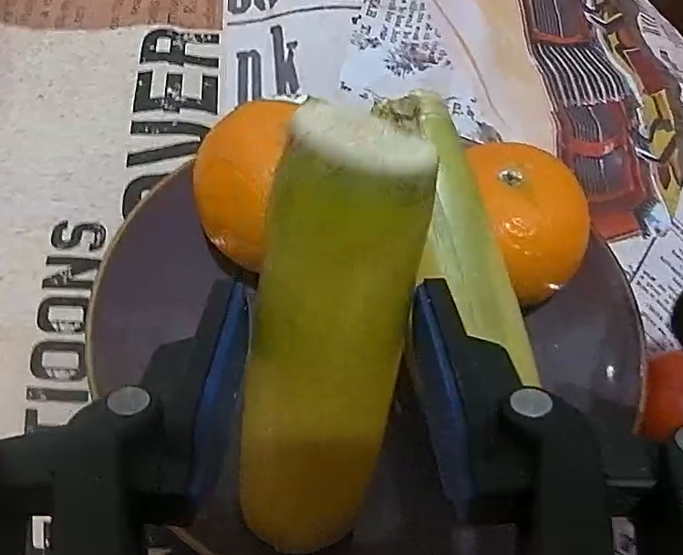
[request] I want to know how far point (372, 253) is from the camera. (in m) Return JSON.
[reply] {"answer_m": 0.101}
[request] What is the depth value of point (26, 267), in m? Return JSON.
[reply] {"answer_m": 0.194}
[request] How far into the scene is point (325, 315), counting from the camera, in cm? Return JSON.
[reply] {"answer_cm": 10.6}
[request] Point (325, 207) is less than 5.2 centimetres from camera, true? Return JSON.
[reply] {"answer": false}
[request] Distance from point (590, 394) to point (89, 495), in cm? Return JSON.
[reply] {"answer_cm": 16.7}
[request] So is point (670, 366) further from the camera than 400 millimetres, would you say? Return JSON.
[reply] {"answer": false}
